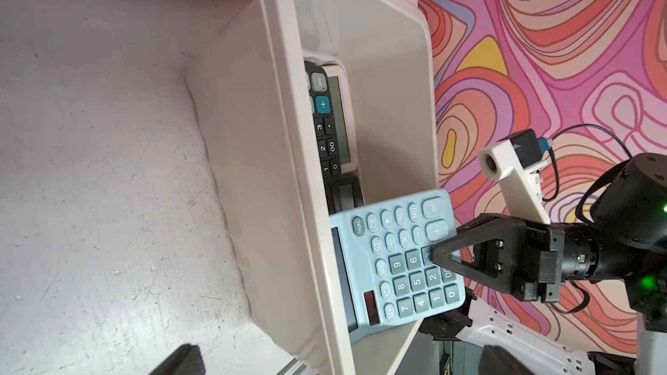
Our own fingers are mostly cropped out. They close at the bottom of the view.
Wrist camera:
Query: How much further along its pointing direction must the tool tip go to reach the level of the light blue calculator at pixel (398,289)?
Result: Roughly 5.7 inches.
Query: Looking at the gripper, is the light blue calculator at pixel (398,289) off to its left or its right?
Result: It's right for the light blue calculator at pixel (398,289).
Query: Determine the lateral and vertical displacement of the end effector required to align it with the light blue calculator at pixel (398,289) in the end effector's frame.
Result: The alignment correction needed for the light blue calculator at pixel (398,289) in the gripper's frame is 1.7 inches to the right and 4.0 inches down.
